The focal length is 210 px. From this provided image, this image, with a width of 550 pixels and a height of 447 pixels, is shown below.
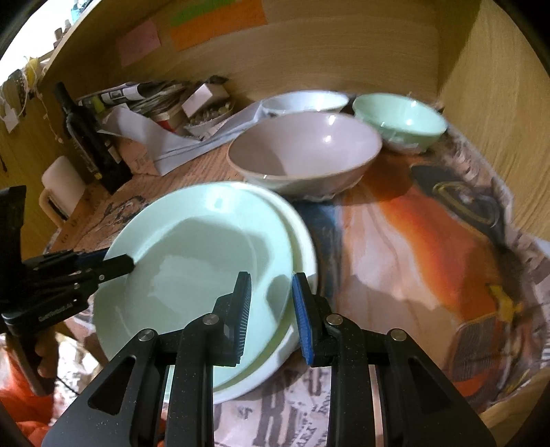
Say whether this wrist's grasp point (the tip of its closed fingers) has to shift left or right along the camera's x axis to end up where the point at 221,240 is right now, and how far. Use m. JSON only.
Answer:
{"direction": "left", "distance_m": 0.042}

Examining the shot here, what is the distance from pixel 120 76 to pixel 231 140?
16.34 inches

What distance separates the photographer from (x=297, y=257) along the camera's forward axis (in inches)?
5.48

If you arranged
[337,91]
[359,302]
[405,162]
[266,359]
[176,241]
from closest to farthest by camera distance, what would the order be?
1. [266,359]
2. [359,302]
3. [176,241]
4. [405,162]
5. [337,91]

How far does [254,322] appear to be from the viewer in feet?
0.403

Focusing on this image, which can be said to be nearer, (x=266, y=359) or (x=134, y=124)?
(x=266, y=359)

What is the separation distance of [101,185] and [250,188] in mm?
413

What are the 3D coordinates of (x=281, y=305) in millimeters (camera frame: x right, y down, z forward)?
(7, 44, 116)

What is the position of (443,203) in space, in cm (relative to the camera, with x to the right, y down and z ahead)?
(18.5, -2.6, 17.0)

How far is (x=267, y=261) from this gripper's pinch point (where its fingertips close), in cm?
2.5

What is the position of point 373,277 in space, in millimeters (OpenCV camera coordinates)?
(77, 37, 142)

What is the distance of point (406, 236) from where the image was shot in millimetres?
154

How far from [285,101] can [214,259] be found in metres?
0.328

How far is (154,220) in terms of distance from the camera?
198 mm

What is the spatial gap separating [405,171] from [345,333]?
0.755 feet

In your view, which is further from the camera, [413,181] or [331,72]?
[331,72]

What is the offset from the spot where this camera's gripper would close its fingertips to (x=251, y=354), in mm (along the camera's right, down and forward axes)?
(-12, 34, -25)

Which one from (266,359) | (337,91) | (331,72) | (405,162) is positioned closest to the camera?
(266,359)

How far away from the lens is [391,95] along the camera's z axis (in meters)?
0.262

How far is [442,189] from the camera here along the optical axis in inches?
7.28

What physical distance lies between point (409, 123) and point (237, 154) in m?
0.283

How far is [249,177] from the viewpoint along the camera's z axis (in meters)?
0.177

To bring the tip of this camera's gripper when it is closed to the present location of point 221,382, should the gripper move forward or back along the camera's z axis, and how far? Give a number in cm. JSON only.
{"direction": "back", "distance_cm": 3.3}

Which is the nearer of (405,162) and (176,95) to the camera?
(405,162)

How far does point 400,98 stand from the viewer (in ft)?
0.842

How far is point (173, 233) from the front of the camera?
0.645 ft

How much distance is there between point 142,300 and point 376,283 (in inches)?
7.61
